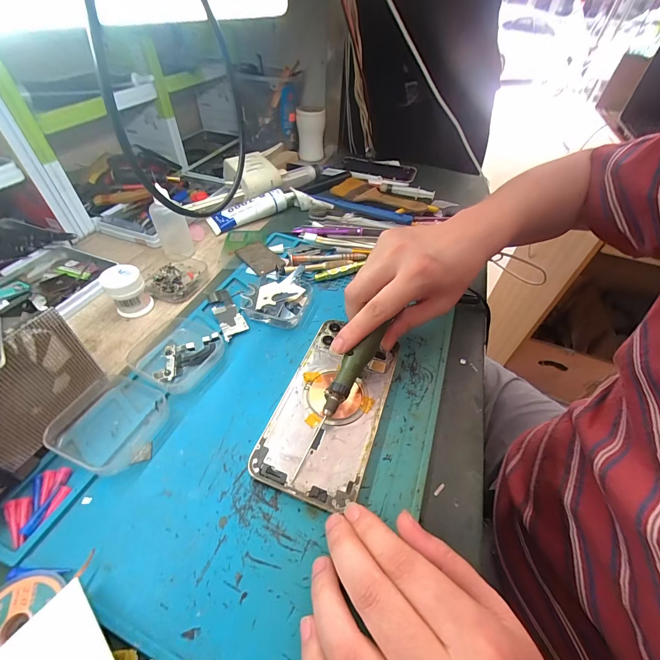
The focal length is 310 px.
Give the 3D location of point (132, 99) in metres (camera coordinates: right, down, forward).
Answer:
(-0.276, -0.323, 0.440)

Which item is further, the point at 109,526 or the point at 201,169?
the point at 201,169

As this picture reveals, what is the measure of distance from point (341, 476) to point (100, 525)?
15.3 cm

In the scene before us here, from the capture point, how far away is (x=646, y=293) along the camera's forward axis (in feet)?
3.908

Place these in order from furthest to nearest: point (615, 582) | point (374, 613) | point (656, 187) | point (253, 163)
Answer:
point (253, 163) → point (656, 187) → point (615, 582) → point (374, 613)

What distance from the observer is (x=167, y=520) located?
199 mm

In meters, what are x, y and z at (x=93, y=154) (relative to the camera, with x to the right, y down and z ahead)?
(-0.363, -0.270, 0.484)

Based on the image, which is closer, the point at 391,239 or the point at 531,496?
the point at 391,239

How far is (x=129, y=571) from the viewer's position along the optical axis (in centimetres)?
18.1

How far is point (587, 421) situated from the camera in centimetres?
29.1

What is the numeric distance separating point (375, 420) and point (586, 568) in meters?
0.200

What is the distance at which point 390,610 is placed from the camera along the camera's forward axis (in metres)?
0.140

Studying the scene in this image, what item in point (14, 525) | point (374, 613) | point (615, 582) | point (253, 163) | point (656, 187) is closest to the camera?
point (374, 613)

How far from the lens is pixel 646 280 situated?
1160 mm

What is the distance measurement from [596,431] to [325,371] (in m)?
0.246

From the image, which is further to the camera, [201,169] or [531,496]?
[201,169]

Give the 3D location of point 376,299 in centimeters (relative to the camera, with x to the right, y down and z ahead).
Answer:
(3.5, -2.3, 23.7)

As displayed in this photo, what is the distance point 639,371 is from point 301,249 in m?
0.344

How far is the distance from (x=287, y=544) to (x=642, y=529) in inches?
8.51

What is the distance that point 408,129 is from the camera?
58.8 cm

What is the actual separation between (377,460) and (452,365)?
119mm

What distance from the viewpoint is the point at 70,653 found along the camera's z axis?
5.77 inches

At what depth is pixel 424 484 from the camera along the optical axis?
220mm
